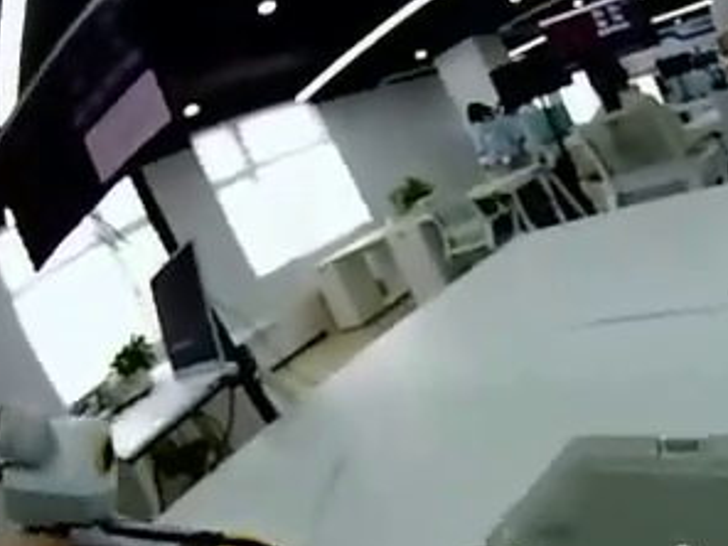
Out of pixel [266, 436] and pixel [151, 288], the one further from the camera is pixel [151, 288].
From the lens, pixel [109, 178] is about 894 mm away.
The camera's distance to pixel [407, 470] comes out to 464 mm.
Given pixel [525, 534] and pixel [348, 161], the farther one from the lens is pixel [348, 161].
